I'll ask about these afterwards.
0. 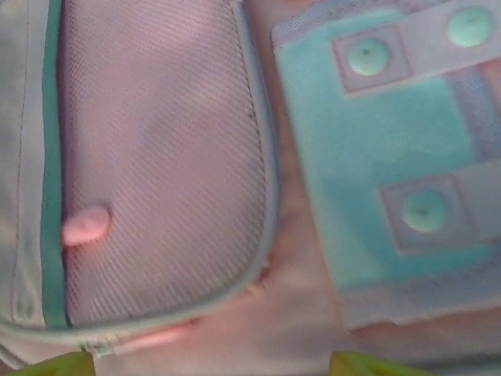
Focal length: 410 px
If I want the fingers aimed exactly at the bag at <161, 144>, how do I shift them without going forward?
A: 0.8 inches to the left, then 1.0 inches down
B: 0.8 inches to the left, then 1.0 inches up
B: 0.8 inches to the left, then 1.0 inches up
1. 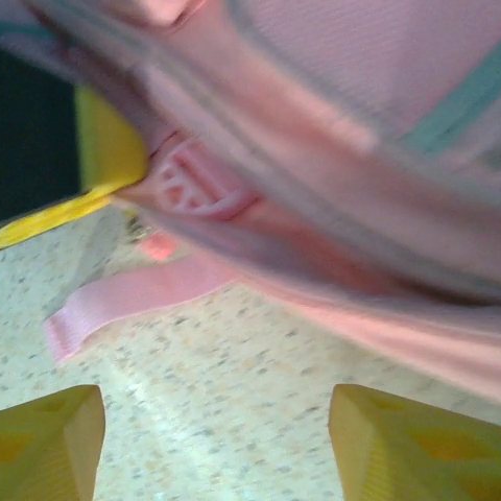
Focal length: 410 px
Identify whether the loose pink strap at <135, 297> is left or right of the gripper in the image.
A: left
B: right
A: left
